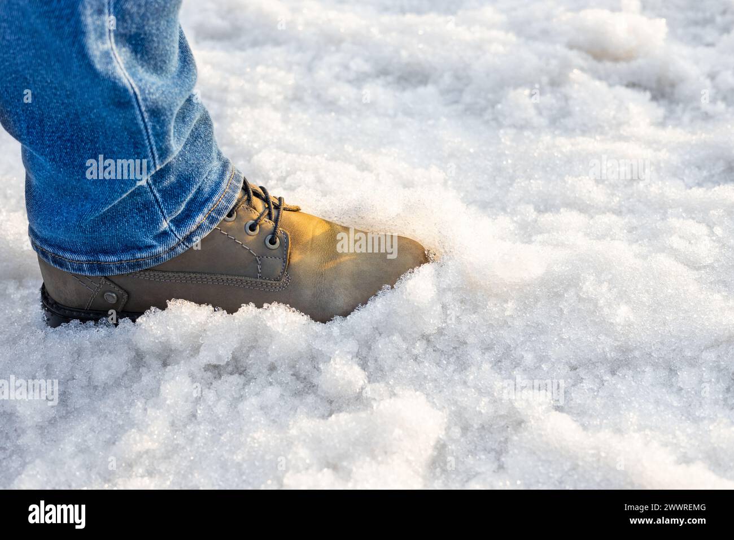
the brown leather boot how wide
Give it in mm.
90 mm
How far does the camera sit from the brown leather boot? Give it in mm.
638 mm
how long is the thing, the brown leather boot
Give it in mm.
293 mm
depth of the denim leg hem
Give it in mm.
609 mm
